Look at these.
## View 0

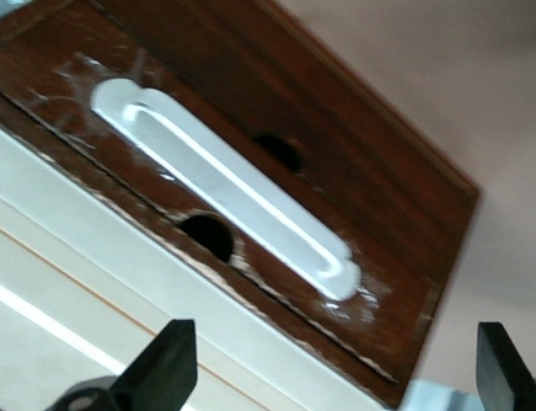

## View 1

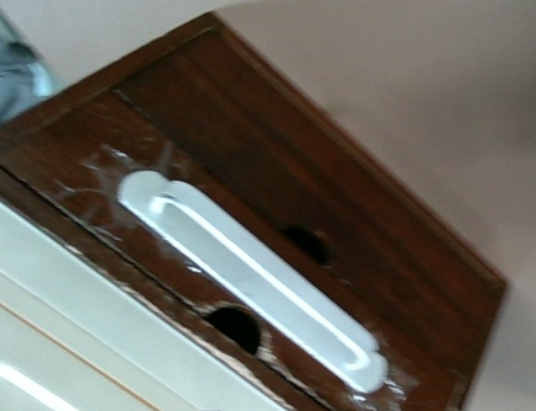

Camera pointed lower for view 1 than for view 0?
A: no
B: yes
A
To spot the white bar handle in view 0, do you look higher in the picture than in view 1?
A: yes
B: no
A
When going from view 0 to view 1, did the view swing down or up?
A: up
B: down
A
